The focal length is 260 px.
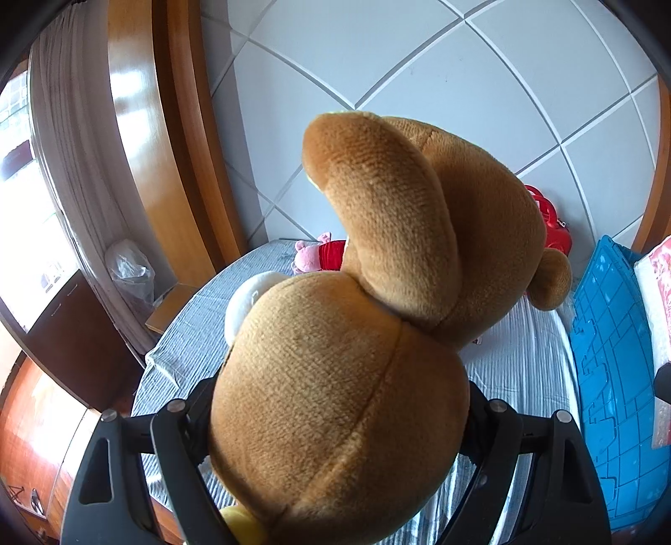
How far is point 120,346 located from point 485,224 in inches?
74.38

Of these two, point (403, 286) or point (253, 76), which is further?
point (253, 76)

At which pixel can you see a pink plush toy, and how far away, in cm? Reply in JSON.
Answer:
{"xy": [315, 256], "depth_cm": 70.7}

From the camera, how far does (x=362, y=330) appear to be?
63 millimetres

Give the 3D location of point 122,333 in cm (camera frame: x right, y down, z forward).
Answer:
(-131.3, 30.7, 116.7)

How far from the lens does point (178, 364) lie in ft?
1.77

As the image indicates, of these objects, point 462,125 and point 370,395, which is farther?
point 462,125

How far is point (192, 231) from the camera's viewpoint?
82.6 cm

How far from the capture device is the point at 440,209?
0.06 m

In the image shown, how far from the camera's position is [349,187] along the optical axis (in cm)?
5.5

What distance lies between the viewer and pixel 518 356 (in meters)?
0.48

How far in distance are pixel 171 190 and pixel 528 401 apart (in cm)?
118.6

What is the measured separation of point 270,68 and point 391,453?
0.83 metres

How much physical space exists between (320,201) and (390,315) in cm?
78.0

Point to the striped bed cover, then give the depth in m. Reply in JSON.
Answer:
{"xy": [516, 365], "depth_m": 0.465}

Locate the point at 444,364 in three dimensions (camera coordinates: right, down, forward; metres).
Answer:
(0.032, 0.024, 0.069)

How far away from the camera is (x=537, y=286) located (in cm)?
7.9

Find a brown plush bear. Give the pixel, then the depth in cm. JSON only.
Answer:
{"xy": [357, 336], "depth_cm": 6.3}

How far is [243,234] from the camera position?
0.92 metres

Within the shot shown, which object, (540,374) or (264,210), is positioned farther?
(264,210)
